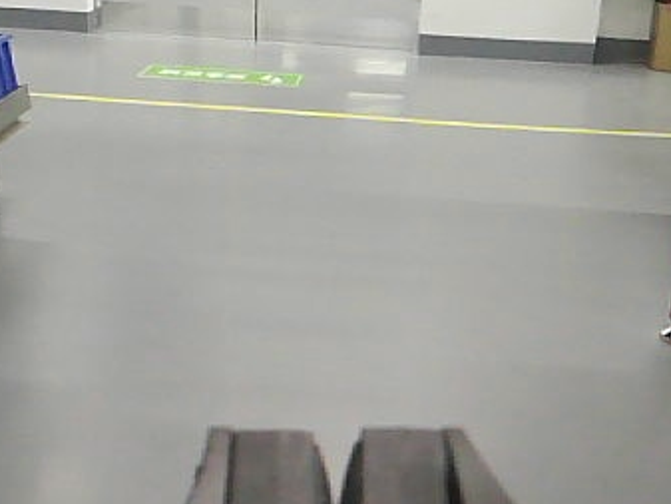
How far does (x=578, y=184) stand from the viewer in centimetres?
334.2

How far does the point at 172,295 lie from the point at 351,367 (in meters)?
0.53

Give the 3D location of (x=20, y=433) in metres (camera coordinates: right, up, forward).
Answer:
(-0.574, -0.331, 1.804)

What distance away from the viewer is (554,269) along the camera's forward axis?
2.63m

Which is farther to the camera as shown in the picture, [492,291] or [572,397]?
[492,291]

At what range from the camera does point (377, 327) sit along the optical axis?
2267 mm

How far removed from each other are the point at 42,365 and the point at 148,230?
0.80 metres

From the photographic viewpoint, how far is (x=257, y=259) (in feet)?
8.54

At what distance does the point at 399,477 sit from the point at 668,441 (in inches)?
75.33

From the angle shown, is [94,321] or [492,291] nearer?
[94,321]

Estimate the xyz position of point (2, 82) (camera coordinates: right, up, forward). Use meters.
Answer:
(-0.884, 0.452, 2.611)

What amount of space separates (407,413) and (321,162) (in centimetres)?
167.6

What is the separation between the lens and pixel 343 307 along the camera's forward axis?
7.737 ft

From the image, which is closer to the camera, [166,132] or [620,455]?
[620,455]

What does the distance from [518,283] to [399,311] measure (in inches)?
14.94

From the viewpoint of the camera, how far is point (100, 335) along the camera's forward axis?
7.131ft

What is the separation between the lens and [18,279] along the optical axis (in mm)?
2415

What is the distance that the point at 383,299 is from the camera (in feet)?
7.88

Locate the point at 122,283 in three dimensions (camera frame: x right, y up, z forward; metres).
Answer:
(-0.527, -0.079, 2.430)

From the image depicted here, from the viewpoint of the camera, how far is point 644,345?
88.26 inches

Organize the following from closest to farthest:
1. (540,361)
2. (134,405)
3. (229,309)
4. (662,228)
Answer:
(134,405), (540,361), (229,309), (662,228)

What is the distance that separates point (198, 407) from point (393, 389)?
0.40 metres

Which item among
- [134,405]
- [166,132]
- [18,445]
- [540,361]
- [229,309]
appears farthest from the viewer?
[166,132]
